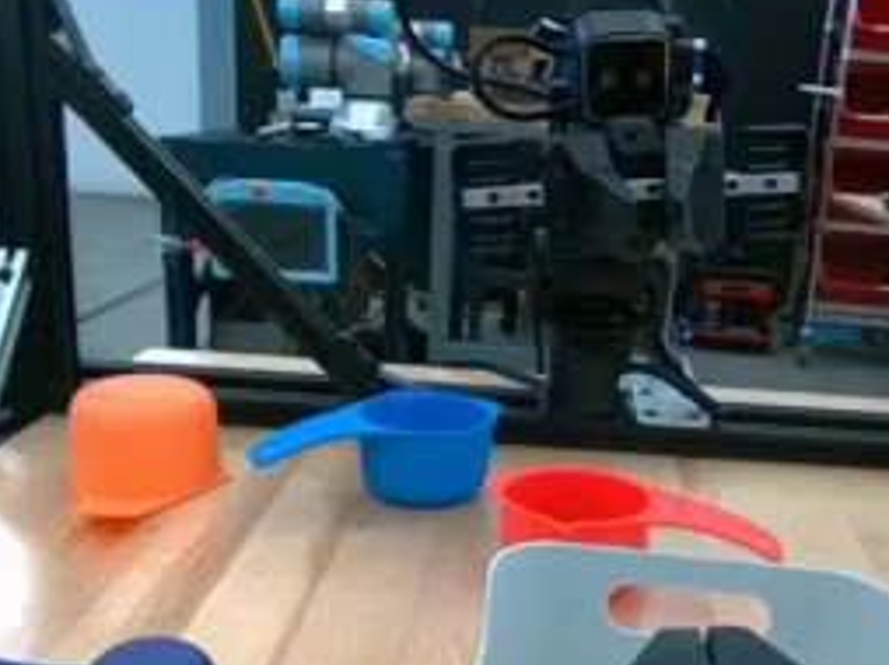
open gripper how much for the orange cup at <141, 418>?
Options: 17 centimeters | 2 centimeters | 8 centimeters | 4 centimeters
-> 8 centimeters
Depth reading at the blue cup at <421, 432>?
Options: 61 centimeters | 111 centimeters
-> 61 centimeters
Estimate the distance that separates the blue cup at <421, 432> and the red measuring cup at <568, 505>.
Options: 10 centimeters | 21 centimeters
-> 10 centimeters
